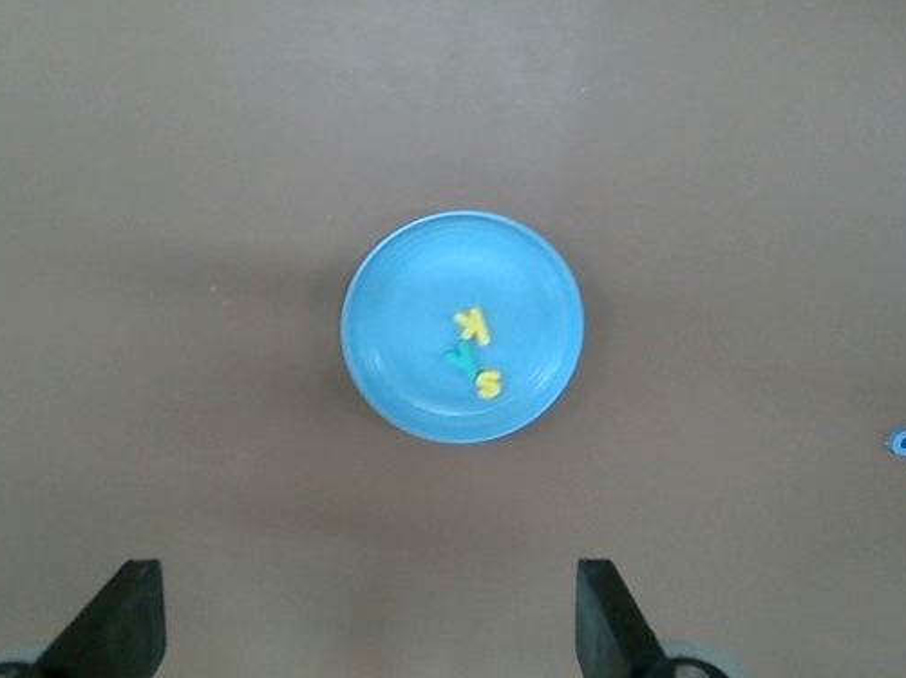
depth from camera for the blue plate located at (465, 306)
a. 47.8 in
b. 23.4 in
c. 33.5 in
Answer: b
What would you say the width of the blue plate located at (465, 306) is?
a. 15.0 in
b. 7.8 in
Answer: b
